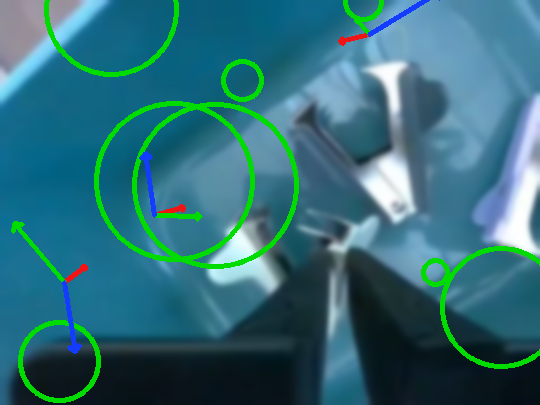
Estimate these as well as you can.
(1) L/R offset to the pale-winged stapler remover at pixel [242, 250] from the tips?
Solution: Left 3.3cm.
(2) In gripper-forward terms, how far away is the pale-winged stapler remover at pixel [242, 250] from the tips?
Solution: 2.1cm.
